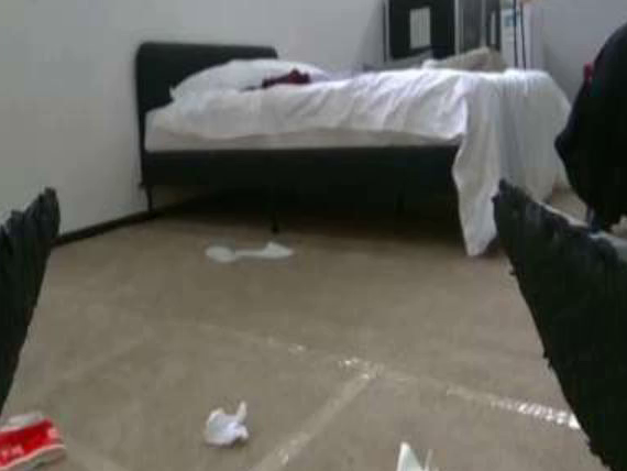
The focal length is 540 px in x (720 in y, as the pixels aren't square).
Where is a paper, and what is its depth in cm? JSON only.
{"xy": [226, 429], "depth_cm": 108.7}
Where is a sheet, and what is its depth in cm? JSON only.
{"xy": [505, 119], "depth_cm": 214.6}
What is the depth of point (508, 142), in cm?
216.8
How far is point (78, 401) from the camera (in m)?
1.30
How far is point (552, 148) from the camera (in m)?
2.81
